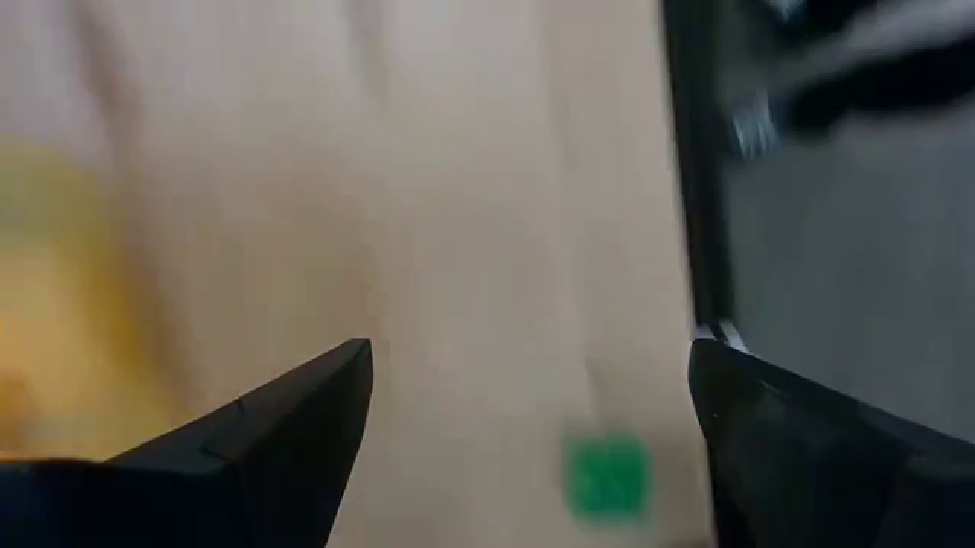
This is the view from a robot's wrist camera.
Q1. Shift the hand to face the green cube @ <607, 475>: how much over and up or down in millimetres? Roughly is fine.
A1. right 47 millimetres and down 120 millimetres

Q2. Would the gripper still be short of the green cube @ <607, 475> after advancing 200 millimetres in the direction it points? Yes or no?
A2. no

